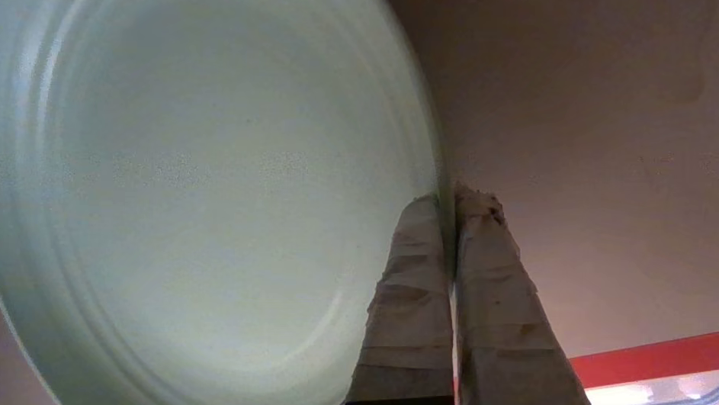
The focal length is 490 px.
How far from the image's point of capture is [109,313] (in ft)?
0.71

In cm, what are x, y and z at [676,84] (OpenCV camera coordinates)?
(8.6, -3.2, 12.6)

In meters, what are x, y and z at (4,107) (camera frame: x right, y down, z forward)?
(-0.139, -0.037, 0.209)

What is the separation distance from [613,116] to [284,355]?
140mm

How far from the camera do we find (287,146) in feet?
0.59

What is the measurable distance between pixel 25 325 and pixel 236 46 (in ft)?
0.47

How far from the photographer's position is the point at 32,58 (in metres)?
0.20

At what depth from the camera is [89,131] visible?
0.22 metres

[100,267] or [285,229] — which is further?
[100,267]

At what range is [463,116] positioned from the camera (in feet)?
0.51

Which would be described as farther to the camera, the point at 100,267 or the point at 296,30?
the point at 100,267

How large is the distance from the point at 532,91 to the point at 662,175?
44 mm

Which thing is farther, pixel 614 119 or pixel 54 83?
pixel 54 83

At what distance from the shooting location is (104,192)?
22.1 centimetres

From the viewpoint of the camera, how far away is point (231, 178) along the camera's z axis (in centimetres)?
19.4

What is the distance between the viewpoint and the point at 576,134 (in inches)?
5.47

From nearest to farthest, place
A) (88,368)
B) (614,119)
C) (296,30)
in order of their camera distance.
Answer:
1. (614,119)
2. (296,30)
3. (88,368)

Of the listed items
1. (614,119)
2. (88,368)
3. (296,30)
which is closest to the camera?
(614,119)

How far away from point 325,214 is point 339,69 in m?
0.05

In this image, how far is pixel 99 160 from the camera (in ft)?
0.72

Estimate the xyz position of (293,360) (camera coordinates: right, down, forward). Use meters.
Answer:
(-0.025, 0.060, 0.185)

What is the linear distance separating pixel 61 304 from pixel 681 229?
234 mm
